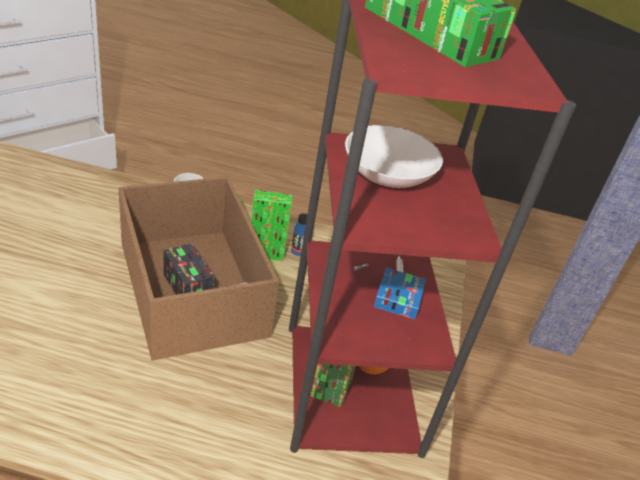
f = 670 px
<question>Taking 20 feet as the threshold, is the spot at pixel [298, 46] beyond it from the camera? Answer yes or no.</question>
<answer>no</answer>
<question>If I'm looking through this camera, how far away is the bottle at pixel [298, 234]?</question>
<answer>approx. 5.4 feet</answer>
<question>Please report the distance between the lens and the box at pixel [271, 221].</question>
<answer>approx. 5.2 feet</answer>
<question>The spot at pixel [260, 219] is how far from the camera?</question>
<answer>approx. 5.2 feet</answer>
<question>What is the depth value of the spot at pixel [636, 277]?</question>
<answer>approx. 9.4 feet</answer>
